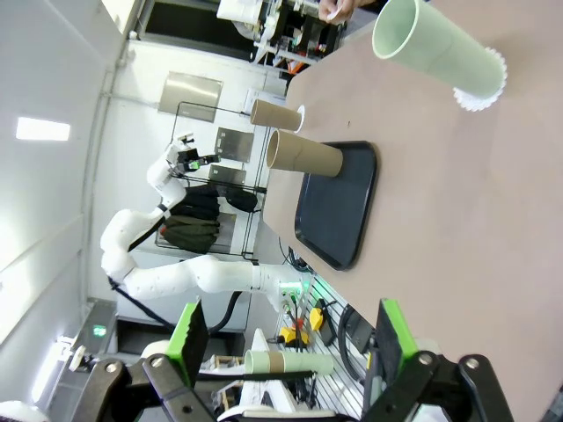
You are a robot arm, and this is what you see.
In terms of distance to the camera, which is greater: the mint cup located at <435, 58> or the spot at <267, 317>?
spot at <267, 317>
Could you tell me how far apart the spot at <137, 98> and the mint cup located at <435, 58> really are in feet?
15.0
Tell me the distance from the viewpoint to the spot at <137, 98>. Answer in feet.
12.9
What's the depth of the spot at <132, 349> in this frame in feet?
15.6
